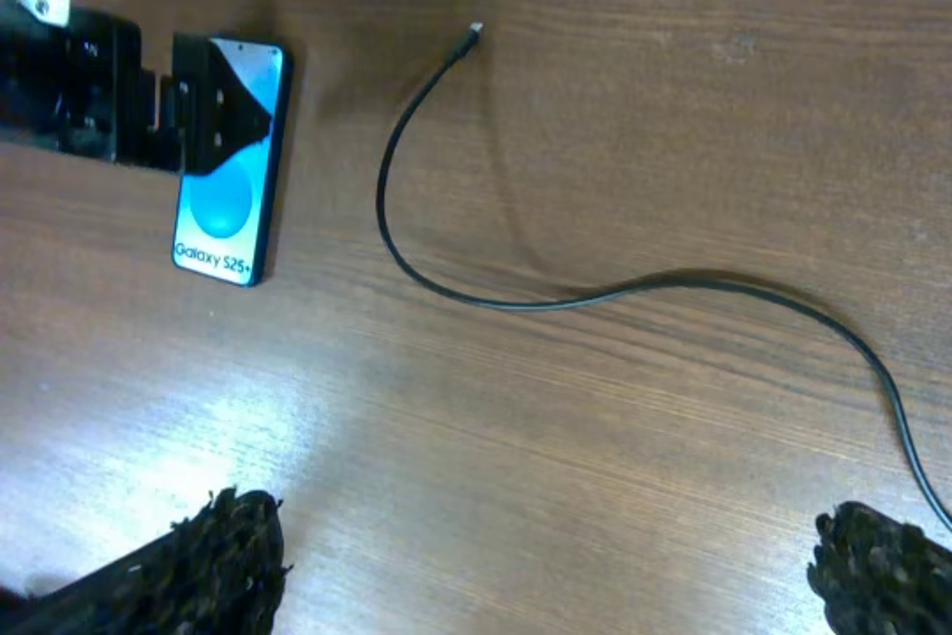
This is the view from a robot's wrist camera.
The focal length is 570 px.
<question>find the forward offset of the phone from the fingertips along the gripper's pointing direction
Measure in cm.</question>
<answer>around 30.2 cm</answer>
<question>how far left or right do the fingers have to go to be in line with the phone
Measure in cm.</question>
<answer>left 23.3 cm</answer>
